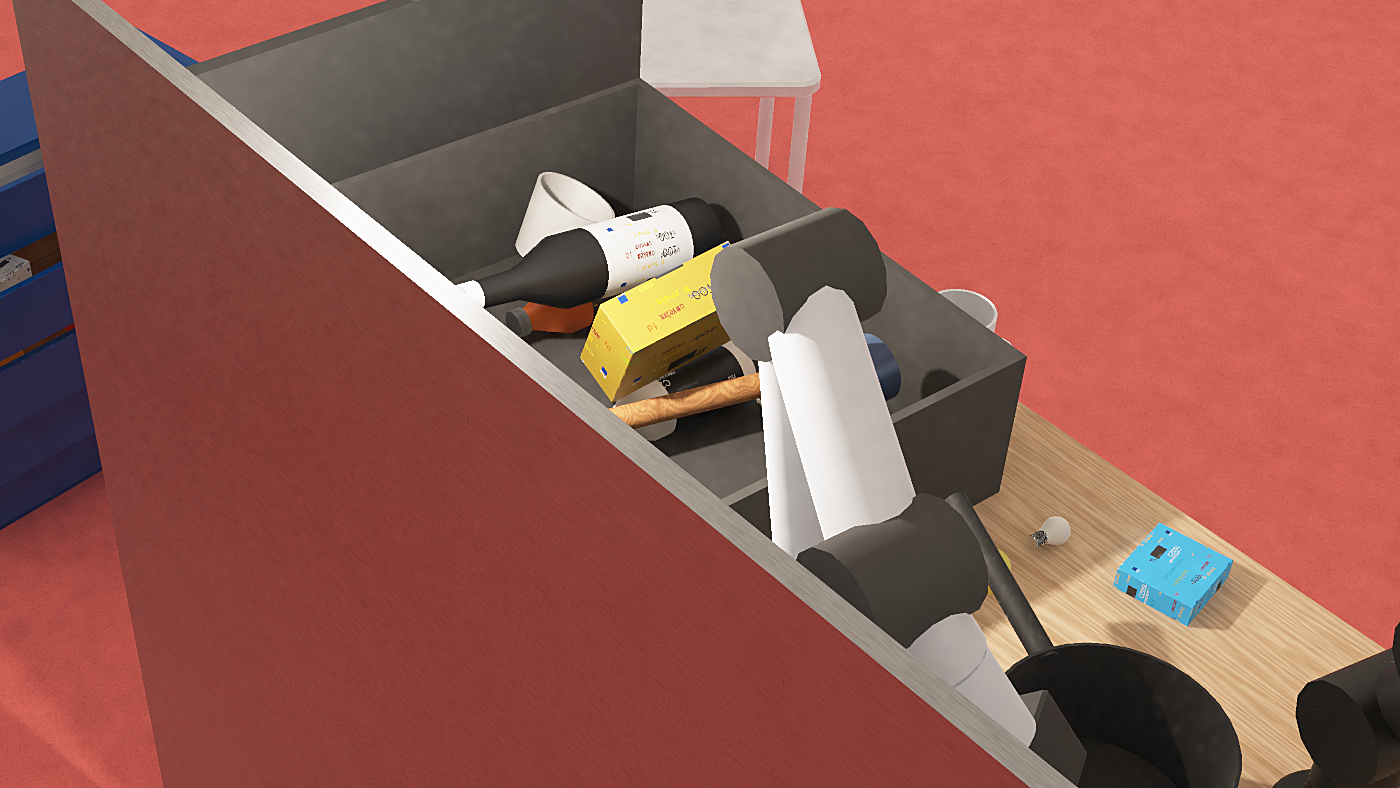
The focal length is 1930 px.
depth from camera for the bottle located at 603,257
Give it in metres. Around 1.93 metres.
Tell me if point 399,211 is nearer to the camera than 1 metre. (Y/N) N.
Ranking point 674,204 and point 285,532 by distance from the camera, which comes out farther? Point 674,204.
